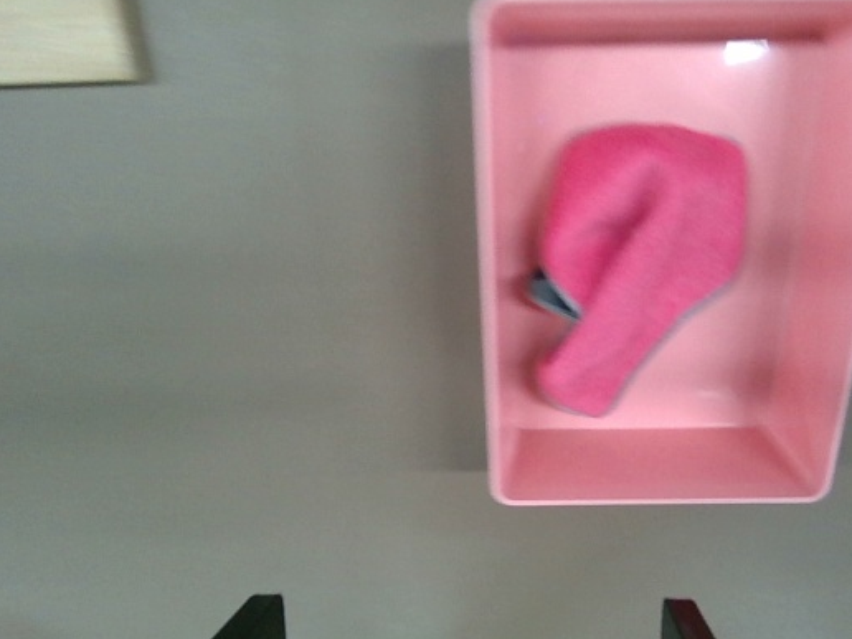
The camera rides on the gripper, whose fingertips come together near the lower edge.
[INFO] TCP approach offset of the cloth seen at (636,255): 12 inches
[INFO] distance from fingertips to the bin seen at (651,473): 13 inches
[INFO] sideways offset of the cloth seen at (636,255) from fingertips: Right 4 inches
[INFO] in-hand camera vertical offset from the tool axis to the cloth seen at (636,255): Up 4 inches
